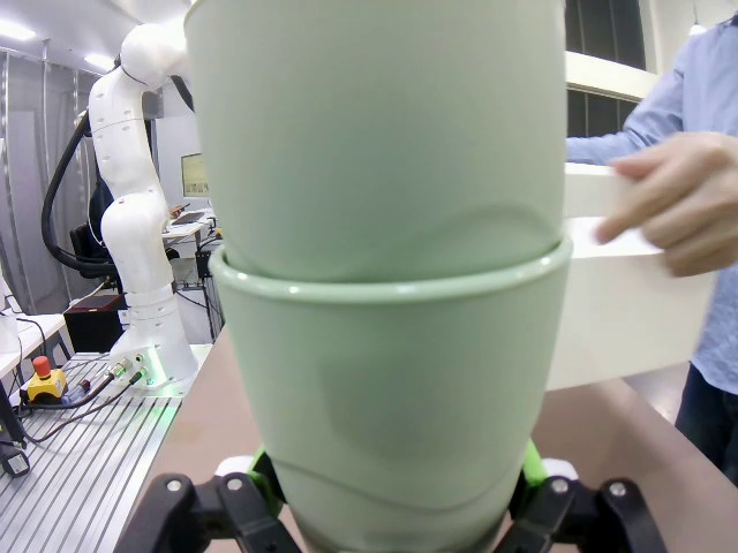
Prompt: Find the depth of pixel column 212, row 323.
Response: Roughly 248.6 cm.

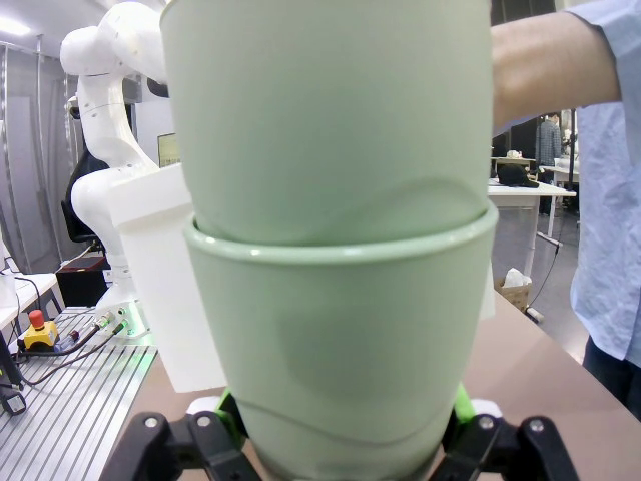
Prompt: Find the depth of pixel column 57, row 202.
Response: Roughly 340.9 cm.

